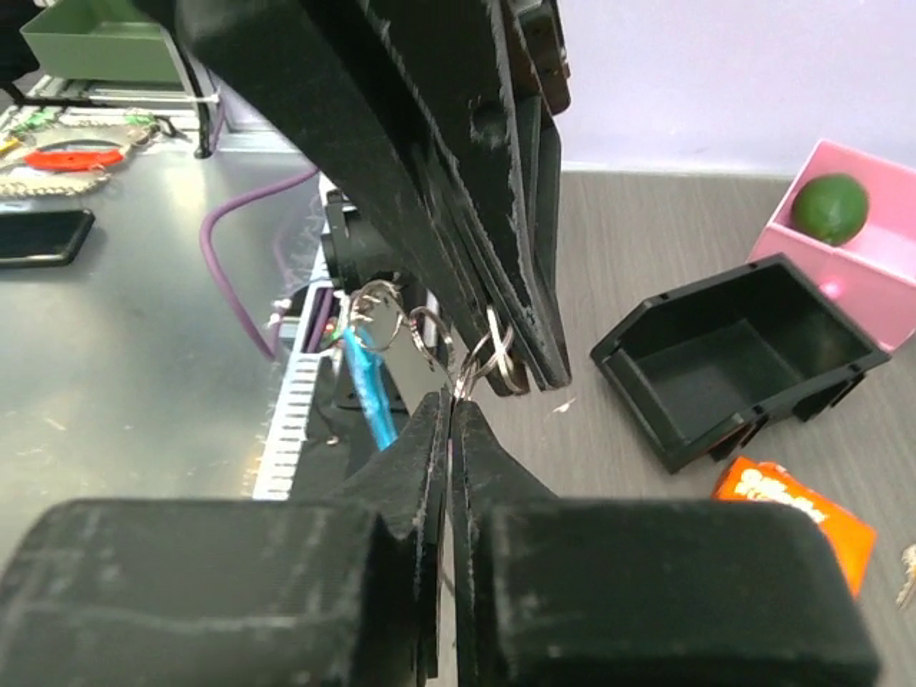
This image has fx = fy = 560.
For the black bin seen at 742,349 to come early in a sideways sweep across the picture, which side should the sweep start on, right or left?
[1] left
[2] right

2

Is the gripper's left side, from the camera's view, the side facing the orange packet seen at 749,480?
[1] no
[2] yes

1

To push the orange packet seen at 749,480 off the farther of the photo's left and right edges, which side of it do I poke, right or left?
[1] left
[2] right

2

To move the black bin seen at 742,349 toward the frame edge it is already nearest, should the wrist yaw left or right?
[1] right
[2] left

2

